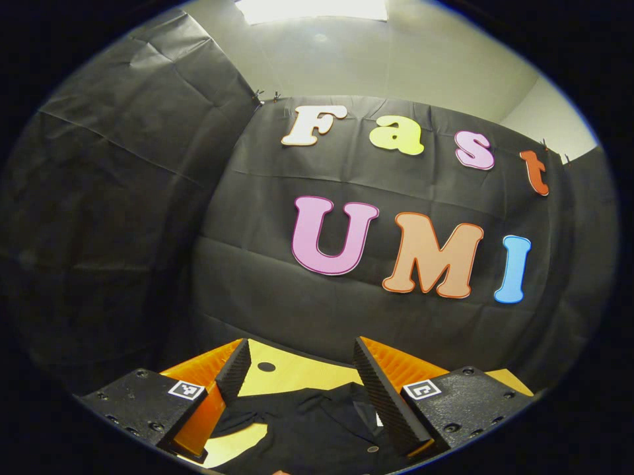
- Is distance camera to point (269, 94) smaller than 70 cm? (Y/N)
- N.
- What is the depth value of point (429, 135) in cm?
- ~67.2 cm.
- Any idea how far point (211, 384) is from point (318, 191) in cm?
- ~76.2 cm.
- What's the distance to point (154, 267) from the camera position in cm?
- ~58.5 cm.
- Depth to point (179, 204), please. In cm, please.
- ~68.0 cm.
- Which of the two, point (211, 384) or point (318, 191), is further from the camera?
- Point (318, 191).
